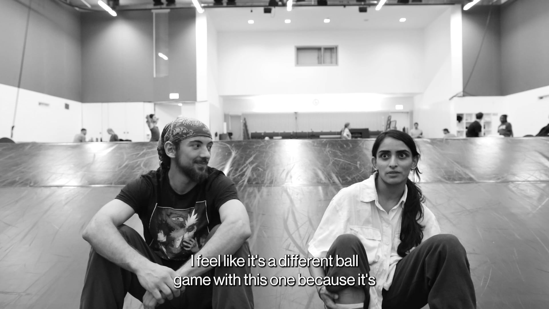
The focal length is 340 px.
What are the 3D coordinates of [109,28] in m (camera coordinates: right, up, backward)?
(-5.94, 4.54, -12.41)

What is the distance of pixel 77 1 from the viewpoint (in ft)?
37.6

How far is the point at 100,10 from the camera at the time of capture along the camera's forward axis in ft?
40.1

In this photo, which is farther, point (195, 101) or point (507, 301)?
point (195, 101)

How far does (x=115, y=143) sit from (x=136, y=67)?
956cm

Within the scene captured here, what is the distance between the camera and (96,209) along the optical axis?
2.27 metres

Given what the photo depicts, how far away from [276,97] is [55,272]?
1291 centimetres

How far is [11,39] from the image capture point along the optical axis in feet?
30.0

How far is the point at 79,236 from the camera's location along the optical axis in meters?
1.95

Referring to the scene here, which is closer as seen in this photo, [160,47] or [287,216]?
[287,216]

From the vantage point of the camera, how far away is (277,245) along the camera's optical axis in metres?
1.84

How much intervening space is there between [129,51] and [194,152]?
1248cm

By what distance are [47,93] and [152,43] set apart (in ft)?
12.6

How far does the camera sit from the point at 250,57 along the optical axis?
45.4 feet

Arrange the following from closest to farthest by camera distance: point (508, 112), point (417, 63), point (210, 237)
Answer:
point (210, 237)
point (508, 112)
point (417, 63)

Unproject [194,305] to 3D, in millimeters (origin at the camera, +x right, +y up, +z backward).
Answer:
(-296, -554, -1268)

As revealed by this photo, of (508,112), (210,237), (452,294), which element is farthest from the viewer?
(508,112)

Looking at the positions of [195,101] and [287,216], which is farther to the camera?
[195,101]

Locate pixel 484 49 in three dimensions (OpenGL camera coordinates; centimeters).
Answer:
(728, 364, -1193)

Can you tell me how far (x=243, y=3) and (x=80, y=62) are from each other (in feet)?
20.4

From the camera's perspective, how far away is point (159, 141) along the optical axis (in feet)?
5.26

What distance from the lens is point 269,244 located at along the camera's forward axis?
1.85 m

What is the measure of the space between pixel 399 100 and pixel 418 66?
5.01ft
